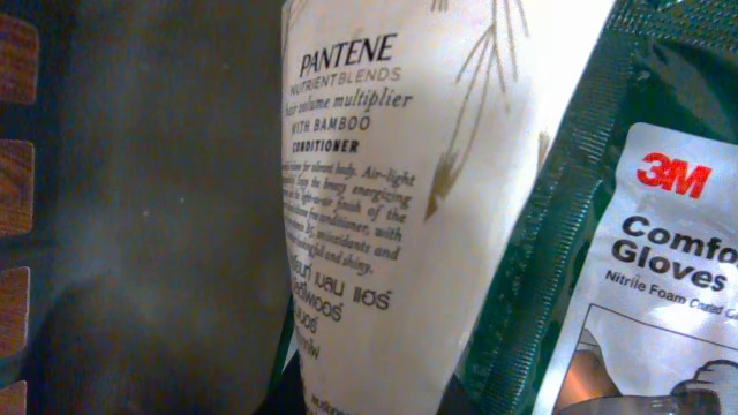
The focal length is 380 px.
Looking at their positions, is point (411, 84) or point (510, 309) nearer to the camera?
point (411, 84)

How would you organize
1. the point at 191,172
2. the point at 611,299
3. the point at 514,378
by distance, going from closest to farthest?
the point at 514,378, the point at 611,299, the point at 191,172

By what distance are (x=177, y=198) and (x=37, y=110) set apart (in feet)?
0.143

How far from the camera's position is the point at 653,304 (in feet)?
0.299

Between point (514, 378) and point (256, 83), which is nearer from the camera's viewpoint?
point (514, 378)

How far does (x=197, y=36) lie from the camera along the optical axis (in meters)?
0.109

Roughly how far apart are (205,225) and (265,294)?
29 millimetres

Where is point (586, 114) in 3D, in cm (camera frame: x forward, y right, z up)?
(8.9, 5.2, 2.3)

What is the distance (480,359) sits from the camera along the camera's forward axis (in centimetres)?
8.2

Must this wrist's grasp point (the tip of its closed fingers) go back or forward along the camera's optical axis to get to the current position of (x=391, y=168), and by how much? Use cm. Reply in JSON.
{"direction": "back", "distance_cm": 2.3}

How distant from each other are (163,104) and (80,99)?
24 mm

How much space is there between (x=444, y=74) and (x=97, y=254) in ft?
0.405

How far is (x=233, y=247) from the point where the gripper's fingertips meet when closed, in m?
0.051

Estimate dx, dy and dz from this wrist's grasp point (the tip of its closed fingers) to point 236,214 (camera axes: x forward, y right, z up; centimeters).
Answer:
(1.9, -4.0, 3.2)

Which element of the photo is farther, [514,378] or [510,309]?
[510,309]

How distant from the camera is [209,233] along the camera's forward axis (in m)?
0.117

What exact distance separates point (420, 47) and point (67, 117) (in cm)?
10.8

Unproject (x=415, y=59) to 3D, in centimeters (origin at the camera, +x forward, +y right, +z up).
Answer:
(7.1, 0.9, 2.8)

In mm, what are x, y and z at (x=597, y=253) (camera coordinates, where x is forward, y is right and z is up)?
(92, 56, -11)

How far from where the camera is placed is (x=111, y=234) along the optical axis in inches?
4.77

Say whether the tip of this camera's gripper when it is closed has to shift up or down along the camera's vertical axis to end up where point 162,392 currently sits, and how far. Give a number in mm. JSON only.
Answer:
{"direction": "down", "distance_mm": 30}

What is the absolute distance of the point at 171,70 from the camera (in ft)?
0.365

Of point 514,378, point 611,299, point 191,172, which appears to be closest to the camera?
point 514,378

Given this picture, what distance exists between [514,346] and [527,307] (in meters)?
0.011

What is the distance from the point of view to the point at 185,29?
0.109 meters

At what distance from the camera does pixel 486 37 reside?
6.9 centimetres

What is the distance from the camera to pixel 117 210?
0.120 m
